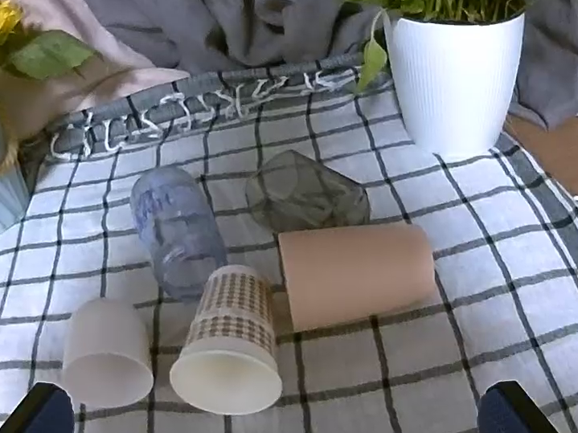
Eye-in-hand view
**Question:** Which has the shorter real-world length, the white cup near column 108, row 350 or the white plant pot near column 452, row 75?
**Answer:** the white cup

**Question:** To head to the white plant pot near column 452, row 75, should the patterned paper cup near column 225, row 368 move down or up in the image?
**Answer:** up

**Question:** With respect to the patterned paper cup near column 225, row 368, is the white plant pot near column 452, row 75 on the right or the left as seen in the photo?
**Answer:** right

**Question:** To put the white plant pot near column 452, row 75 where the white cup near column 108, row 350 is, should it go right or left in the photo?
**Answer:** left

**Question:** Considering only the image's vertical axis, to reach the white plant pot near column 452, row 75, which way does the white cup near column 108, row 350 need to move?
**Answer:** up

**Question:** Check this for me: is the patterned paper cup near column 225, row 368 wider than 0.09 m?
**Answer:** nope

